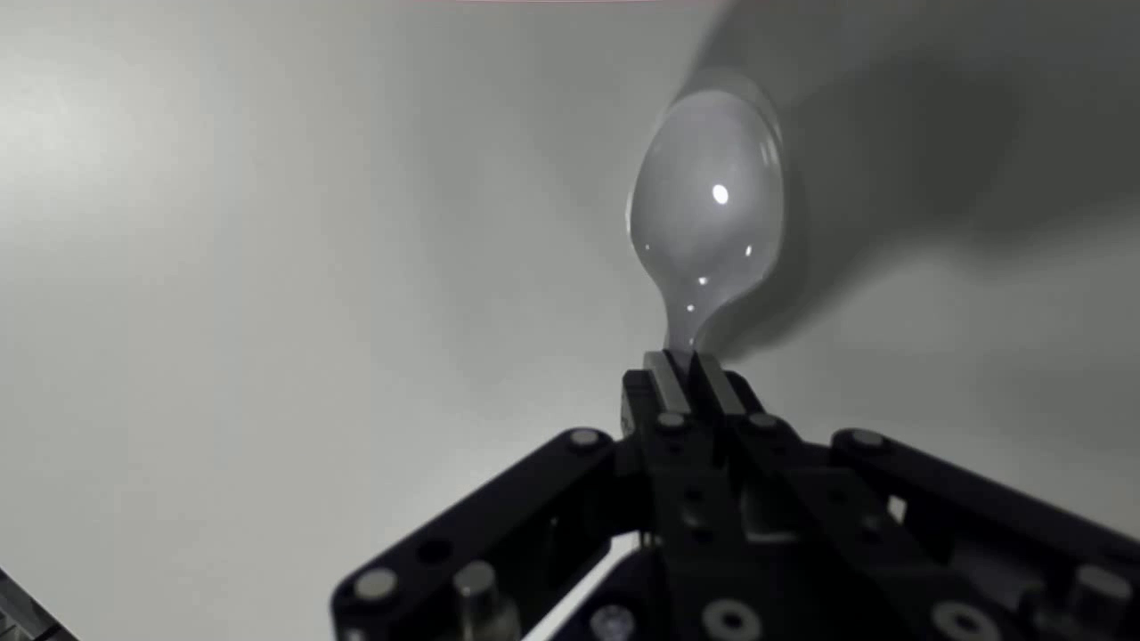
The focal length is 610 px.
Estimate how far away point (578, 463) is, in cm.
11.2
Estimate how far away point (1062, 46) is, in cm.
12.4
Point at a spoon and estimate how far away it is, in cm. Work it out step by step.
Pixel: (706, 198)
Edge pixels: (706, 71), (706, 326)
Size in the image = 326 - 71 = 255 px
Actual size ≈ 6.6 cm
Depth = focal length * actual size / size in the image = 610 * 6.6 / 255 = 15.8 cm
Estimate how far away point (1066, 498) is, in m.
0.154
